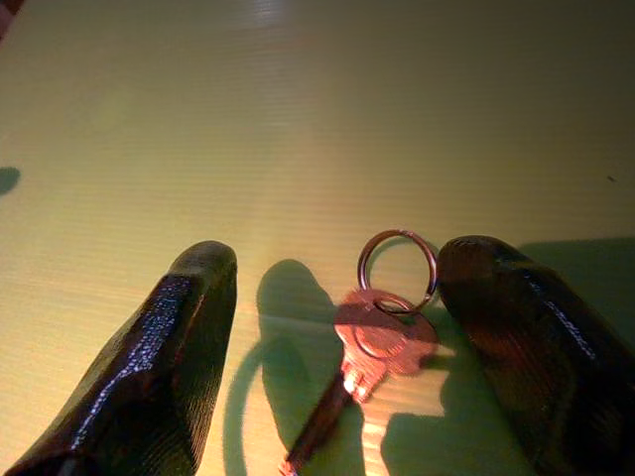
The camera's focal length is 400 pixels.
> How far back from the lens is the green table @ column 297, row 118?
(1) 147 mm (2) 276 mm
(1) 147 mm
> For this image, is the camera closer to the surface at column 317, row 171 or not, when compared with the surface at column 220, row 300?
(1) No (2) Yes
(1) No
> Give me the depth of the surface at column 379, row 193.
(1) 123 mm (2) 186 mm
(1) 123 mm
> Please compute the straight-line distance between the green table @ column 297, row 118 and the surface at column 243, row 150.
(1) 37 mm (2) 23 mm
(2) 23 mm
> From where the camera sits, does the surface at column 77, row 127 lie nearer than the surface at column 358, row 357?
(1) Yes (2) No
(2) No
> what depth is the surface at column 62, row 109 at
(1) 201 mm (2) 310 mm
(1) 201 mm
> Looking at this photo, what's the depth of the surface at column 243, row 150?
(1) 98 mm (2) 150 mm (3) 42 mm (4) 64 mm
(2) 150 mm
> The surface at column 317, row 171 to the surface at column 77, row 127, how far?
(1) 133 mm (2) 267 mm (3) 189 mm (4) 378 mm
(1) 133 mm
